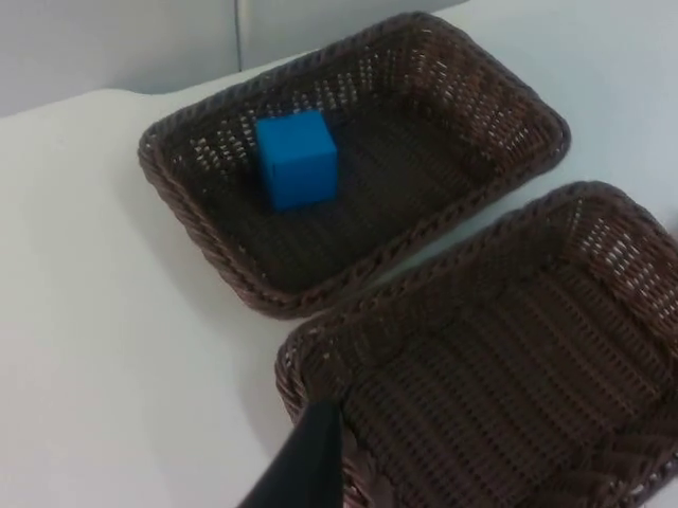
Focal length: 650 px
**Question:** What's the distance from my viewpoint to the spot at <197, 440>?
**Answer:** ~42.7 cm

**Question:** i need the depth for the spot at <96, 167>
**Answer:** ~54.0 cm

**Question:** Which is nearest the camera out of the spot at <511, 92> and the spot at <114, 445>?
**Answer:** the spot at <114, 445>

**Question:** Find the real distance, not the image one, between the spot at <420, 205> and the spot at <511, 92>.
**Answer:** ~11.8 cm

